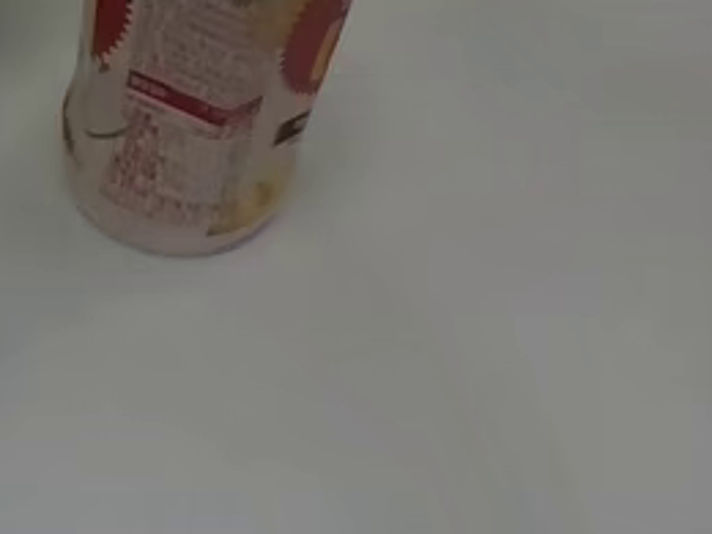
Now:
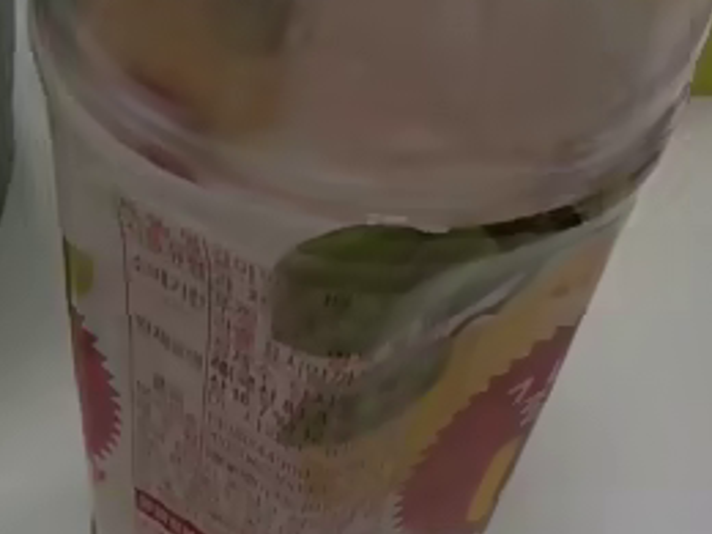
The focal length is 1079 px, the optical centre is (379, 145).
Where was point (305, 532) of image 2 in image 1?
[236, 71]
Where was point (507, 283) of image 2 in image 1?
out of view
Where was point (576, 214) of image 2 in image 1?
out of view
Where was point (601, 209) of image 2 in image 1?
out of view
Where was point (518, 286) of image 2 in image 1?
out of view
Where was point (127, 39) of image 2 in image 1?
out of view
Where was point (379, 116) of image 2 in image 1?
out of view
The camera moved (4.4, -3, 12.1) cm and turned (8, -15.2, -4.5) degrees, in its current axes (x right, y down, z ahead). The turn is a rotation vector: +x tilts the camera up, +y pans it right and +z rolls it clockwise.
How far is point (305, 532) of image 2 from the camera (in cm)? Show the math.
In image 1: (236, 71)
Lens distortion: small
With the camera's turn undone = (236, 71) rotated by (-8, 15.2, 4.5) degrees = (524, 223)
Parallax in y = 223 - 532 = -309 px
Pixels from centre = 223 - 145 = 78 px
Depth = (focal length * move down - pixels from centre * move ahead) / parallax = (1079 * (-3) - 78 * 12.1) / (-309) = (-3237 - 943.8) / (-309) = -4180.8 / (-309) = 13.5 cm
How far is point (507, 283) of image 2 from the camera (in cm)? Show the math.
In image 1: out of view, so can't triangulate
Depth ≈ 10.6 cm
